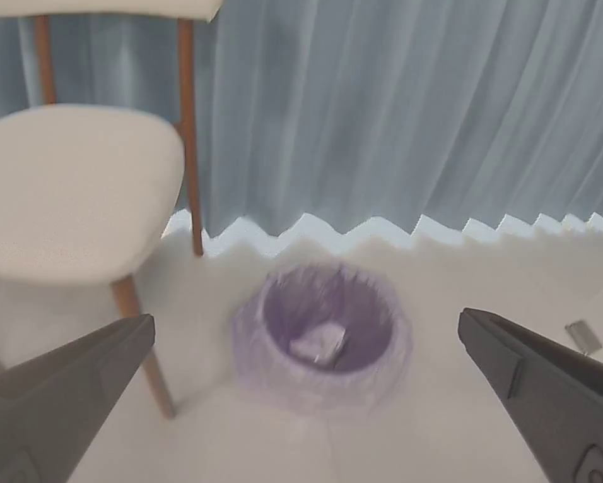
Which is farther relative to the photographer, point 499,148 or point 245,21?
point 499,148

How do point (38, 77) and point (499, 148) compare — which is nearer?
point (38, 77)

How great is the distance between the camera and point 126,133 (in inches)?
18.94

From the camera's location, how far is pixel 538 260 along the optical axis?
3.537 feet

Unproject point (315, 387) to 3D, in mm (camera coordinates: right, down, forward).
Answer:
(19, 215, 476)

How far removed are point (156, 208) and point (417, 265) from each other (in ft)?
2.740

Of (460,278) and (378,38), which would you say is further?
(460,278)

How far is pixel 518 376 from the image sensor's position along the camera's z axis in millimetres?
72

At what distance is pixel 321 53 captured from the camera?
25.20 inches

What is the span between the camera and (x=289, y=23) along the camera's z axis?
576 mm

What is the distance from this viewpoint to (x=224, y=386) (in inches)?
27.08

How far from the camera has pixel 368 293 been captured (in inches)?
24.17

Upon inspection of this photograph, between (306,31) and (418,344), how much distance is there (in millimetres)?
775

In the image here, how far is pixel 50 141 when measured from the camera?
41.6 cm

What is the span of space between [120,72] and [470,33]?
82.5 centimetres

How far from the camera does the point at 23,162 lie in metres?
0.369

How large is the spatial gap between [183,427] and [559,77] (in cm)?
129.4

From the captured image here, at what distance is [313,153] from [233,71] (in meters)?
0.312

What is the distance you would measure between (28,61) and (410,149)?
3.249 ft

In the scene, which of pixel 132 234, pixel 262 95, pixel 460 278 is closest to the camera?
pixel 132 234

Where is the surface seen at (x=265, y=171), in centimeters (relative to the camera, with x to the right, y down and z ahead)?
(-9.7, -18.4, 85.5)

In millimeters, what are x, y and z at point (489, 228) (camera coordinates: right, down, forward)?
(726, -21, 1177)

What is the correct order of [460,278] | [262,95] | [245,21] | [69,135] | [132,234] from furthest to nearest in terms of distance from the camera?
1. [460,278]
2. [262,95]
3. [245,21]
4. [69,135]
5. [132,234]
